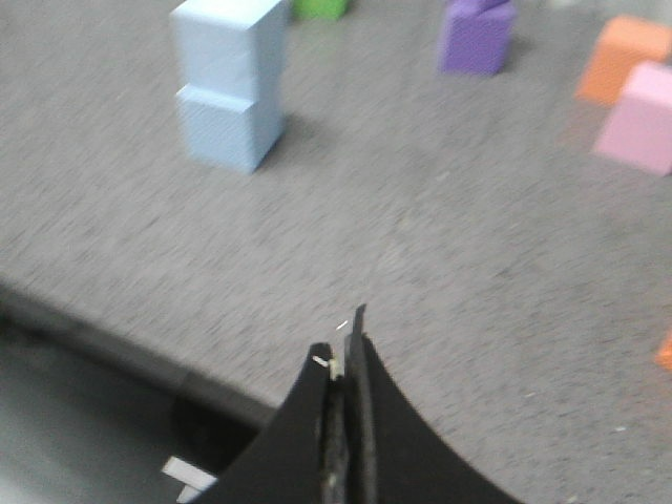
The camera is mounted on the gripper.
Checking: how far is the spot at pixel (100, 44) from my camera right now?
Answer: 579 millimetres.
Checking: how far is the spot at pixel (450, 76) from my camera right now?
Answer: 555 millimetres.
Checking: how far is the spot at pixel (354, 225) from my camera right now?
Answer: 392 millimetres.
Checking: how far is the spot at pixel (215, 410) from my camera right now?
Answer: 337 millimetres.
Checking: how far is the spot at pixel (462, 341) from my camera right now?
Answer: 322 millimetres.
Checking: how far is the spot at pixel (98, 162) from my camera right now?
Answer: 435 millimetres.
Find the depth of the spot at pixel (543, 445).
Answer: 278 millimetres.
